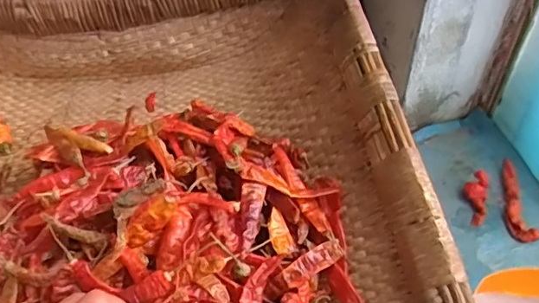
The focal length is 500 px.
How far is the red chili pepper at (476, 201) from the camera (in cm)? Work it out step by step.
Edge pixels: (478, 169), (474, 226)
True size ≈ 10.7 cm
Apparent size = √((478 - 474)² + (226 - 169)²) = 57 px
Depth = focal length · true size / apparent size = 500 · 10.7 / 57 = 93.9 cm
